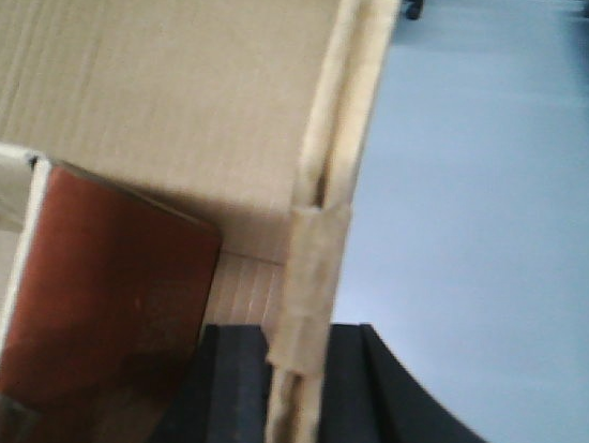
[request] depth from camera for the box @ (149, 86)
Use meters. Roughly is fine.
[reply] 0.28 meters
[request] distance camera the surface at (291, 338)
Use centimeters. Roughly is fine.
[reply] 8 centimeters
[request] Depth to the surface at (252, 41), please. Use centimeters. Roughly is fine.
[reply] 28 centimeters
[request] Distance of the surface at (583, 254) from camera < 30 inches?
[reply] no
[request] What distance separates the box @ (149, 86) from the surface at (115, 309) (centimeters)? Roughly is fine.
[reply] 15 centimeters
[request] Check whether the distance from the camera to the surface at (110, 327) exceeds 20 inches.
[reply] no
